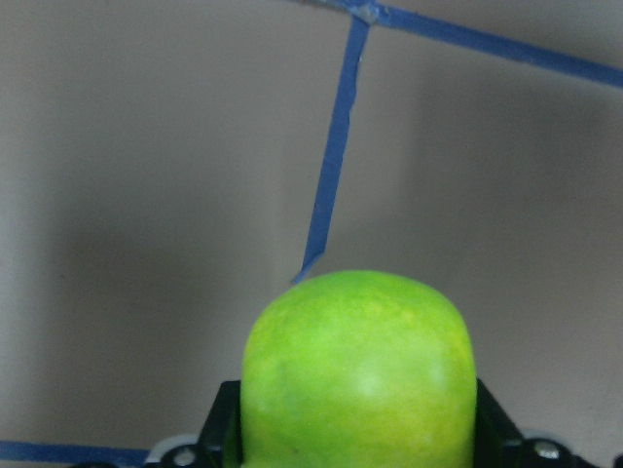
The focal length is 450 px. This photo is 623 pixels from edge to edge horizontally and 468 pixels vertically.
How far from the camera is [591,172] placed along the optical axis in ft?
0.807

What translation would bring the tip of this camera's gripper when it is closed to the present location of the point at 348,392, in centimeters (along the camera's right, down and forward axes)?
(-0.3, -1.6, -4.0)

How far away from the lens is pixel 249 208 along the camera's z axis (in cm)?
22.0

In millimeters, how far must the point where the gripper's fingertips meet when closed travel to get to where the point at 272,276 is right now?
83

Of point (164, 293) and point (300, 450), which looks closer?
point (300, 450)

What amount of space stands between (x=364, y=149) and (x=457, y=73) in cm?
6.1

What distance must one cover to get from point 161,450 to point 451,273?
0.570 feet

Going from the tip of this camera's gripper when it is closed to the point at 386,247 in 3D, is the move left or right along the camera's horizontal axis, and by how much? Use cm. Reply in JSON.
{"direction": "right", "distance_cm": 2.5}

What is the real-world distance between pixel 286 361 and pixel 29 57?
17.6 centimetres

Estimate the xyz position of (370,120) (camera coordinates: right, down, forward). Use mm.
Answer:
(28, -57, 223)

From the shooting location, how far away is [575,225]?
0.249 m

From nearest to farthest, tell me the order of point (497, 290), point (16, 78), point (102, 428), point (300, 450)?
1. point (300, 450)
2. point (16, 78)
3. point (102, 428)
4. point (497, 290)

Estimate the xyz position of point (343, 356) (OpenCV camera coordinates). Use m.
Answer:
(0.008, 0.033, 0.126)

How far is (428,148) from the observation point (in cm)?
23.0

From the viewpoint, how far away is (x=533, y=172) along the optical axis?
0.241 m

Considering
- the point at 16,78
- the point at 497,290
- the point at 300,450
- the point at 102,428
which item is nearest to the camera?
the point at 300,450

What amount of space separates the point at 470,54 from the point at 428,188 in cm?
7.0

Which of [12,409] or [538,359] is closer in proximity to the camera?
[12,409]

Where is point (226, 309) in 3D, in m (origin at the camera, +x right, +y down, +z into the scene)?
(-0.044, 0.037, 0.224)

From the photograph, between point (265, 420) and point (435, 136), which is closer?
point (265, 420)

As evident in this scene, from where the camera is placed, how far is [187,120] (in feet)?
0.690

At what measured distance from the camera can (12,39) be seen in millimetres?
194

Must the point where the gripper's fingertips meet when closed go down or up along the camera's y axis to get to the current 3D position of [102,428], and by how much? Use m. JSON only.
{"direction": "down", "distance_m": 0.037}

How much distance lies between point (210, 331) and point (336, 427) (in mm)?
120

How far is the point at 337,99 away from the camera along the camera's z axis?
0.720ft

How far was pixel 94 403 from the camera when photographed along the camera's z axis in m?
0.220

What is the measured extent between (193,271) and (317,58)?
119 millimetres
